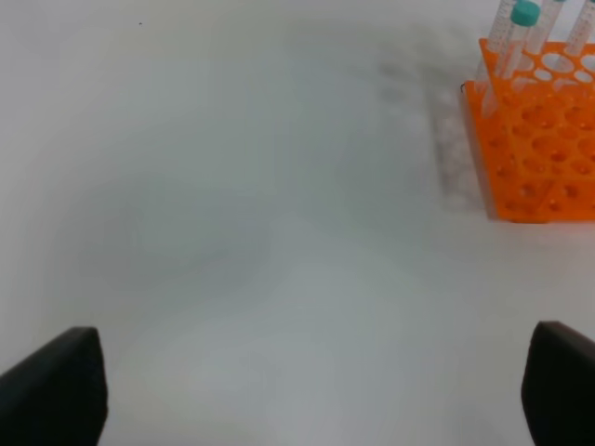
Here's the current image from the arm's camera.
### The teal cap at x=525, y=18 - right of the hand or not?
yep

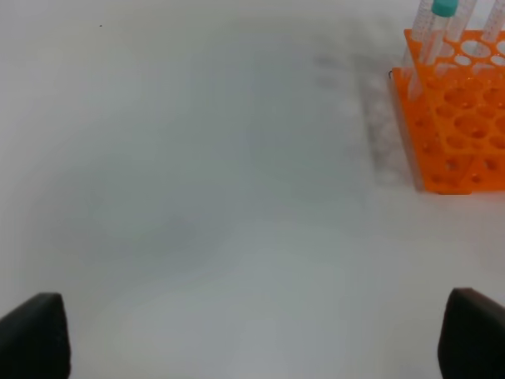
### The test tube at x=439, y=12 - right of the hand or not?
yep

